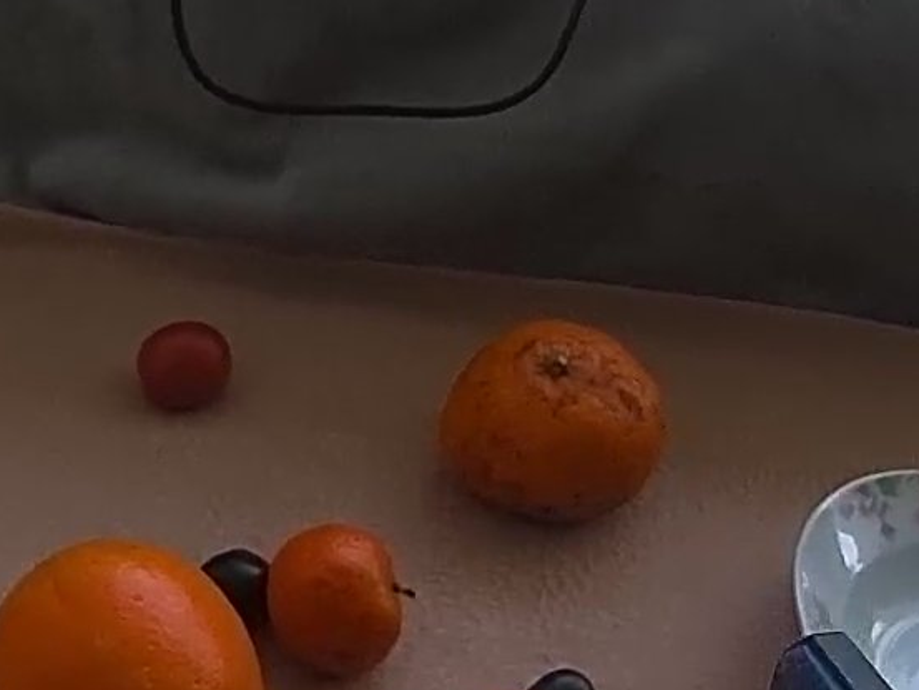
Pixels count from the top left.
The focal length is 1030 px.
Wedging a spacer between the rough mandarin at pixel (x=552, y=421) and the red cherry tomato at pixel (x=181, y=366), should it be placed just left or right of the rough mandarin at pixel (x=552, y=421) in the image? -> Left.
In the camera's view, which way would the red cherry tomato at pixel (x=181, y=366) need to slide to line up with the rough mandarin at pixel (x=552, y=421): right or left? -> Right.
